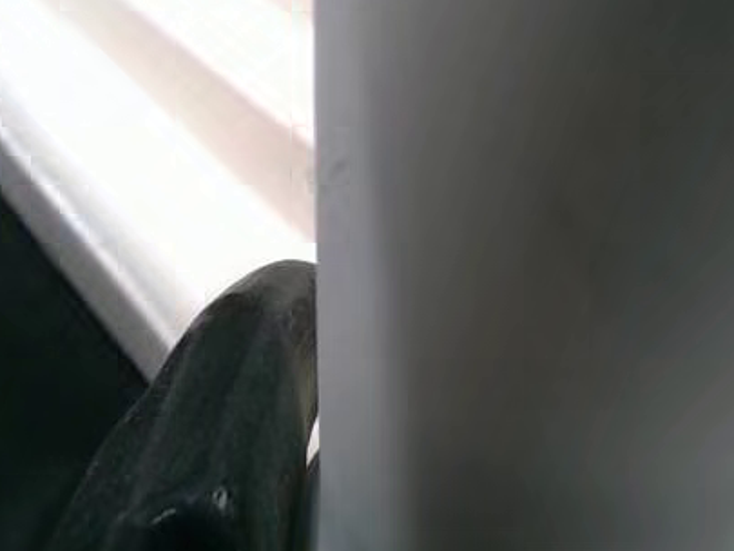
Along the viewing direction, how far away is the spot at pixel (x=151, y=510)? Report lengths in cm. approximately 5.9 centimeters
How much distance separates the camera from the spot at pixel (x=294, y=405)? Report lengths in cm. approximately 7.1 centimeters
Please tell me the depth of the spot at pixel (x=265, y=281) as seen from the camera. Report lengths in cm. approximately 7.8 centimeters
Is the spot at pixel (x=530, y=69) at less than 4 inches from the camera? yes
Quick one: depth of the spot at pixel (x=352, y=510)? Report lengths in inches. approximately 2.7 inches
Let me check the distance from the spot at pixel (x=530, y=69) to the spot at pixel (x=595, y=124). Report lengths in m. approximately 0.006 meters
